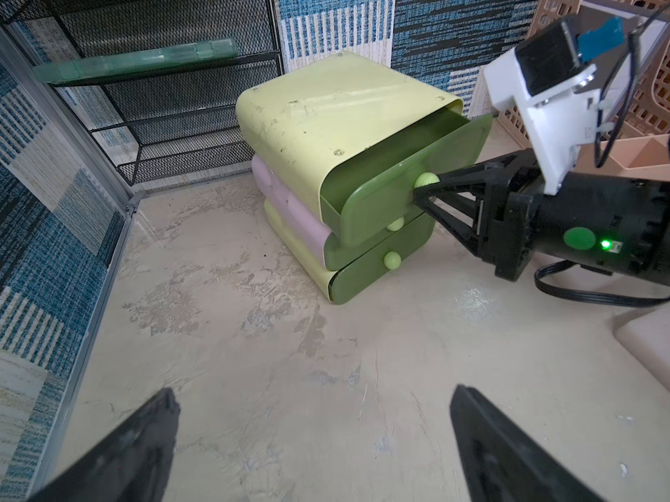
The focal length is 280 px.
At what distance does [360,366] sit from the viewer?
1.187 feet

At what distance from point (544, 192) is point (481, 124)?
4.76 inches

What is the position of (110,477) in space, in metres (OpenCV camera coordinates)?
(-0.051, 0.048, 0.062)

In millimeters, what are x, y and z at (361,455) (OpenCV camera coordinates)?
(27, 203, 306)

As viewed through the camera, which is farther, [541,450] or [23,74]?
[23,74]

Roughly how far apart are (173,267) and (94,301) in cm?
16.5

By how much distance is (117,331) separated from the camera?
0.412 m

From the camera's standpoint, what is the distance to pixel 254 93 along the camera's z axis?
33.1 centimetres

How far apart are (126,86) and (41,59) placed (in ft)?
0.390

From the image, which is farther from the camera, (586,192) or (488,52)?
(488,52)

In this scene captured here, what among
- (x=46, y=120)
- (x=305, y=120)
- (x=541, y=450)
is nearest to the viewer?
(x=541, y=450)

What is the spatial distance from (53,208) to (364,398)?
557mm

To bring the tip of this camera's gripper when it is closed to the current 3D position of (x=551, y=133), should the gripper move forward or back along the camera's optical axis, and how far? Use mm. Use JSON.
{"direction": "forward", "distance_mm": 86}

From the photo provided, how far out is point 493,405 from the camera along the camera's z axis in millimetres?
88

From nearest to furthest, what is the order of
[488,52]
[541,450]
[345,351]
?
1. [541,450]
2. [345,351]
3. [488,52]

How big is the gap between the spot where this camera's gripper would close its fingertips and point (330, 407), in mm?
269

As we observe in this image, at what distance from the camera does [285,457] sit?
308mm

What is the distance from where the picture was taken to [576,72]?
0.160 metres

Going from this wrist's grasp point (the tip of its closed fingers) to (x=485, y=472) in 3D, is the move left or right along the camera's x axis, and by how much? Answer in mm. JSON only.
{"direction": "right", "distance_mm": 52}

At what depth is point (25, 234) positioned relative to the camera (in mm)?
384

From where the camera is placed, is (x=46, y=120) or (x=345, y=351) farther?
(x=46, y=120)

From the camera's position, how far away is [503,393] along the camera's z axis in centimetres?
33.5

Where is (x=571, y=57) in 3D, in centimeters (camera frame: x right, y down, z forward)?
(12.8, -9.9, 15.9)

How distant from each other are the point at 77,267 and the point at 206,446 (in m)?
0.383

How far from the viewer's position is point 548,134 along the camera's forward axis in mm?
182

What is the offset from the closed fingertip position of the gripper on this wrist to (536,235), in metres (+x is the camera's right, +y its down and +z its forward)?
(0.145, -0.059, 0.108)

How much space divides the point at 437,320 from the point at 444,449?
0.140 metres
